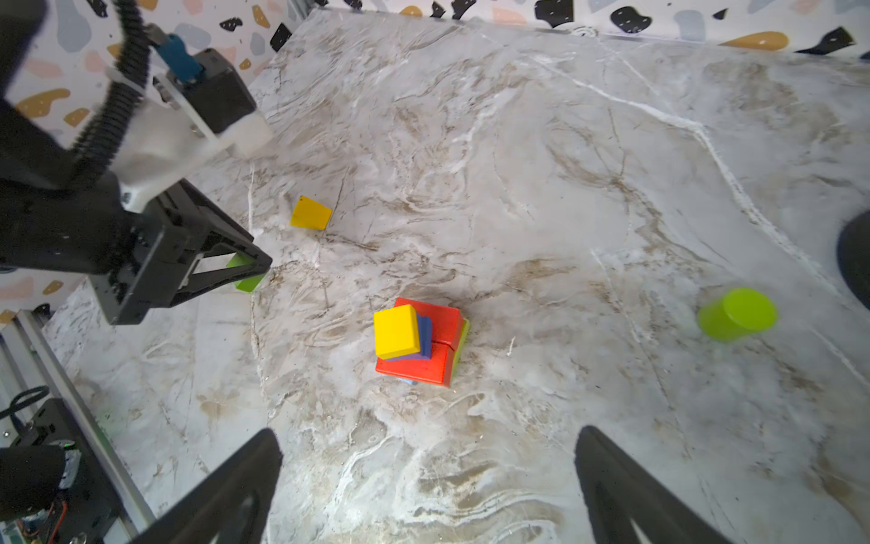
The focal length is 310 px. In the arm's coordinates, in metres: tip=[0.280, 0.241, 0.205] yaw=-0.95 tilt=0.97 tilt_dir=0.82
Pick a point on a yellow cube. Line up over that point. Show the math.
Yellow cube: at (397, 335)
Going straight down, the gripper lands at: (485, 438)
Error right in the picture ≈ -0.047 m
Error up in the picture ≈ 0.062 m
Picture right, in the arm's axes = (cos(yaw), sin(yaw)) = (cos(-0.95), sin(-0.95)) = (0.582, -0.813)
Picture up, in the arm's axes = (-sin(yaw), cos(yaw)) = (0.813, 0.582)
Move = error right × picture right + error up × picture up = -0.047 × (0.582, -0.813) + 0.062 × (0.813, 0.582) = (0.023, 0.074) m
Target = tip + move = (0.280, 0.241) + (0.023, 0.074) = (0.303, 0.315) m
Length of the move = √(0.023² + 0.074²) = 0.077 m
Lined up already (within 0.02 m)? 0.077 ≥ 0.02, so no
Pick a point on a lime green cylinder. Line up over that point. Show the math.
Lime green cylinder: at (741, 314)
Going straight down, the gripper lands at: (485, 438)
Error right in the picture ≈ 0.189 m
Error up in the picture ≈ 0.072 m
Picture right, in the arm's axes = (cos(yaw), sin(yaw)) = (cos(-0.95), sin(-0.95)) = (0.582, -0.813)
Picture up, in the arm's axes = (-sin(yaw), cos(yaw)) = (0.813, 0.582)
Move = error right × picture right + error up × picture up = 0.189 × (0.582, -0.813) + 0.072 × (0.813, 0.582) = (0.169, -0.112) m
Target = tip + move = (0.280, 0.241) + (0.169, -0.112) = (0.449, 0.129) m
Length of the move = √(0.169² + (-0.112)²) = 0.203 m
Lined up already (within 0.02 m)? 0.203 ≥ 0.02, so no
